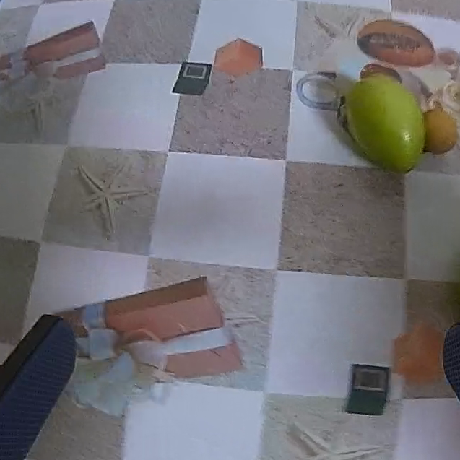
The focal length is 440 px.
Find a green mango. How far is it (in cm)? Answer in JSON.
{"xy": [385, 121], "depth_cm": 21.3}
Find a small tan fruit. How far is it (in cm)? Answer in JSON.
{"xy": [442, 134], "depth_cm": 22.5}
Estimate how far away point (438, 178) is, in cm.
23.5
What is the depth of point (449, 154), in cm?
24.0
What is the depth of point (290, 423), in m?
0.189
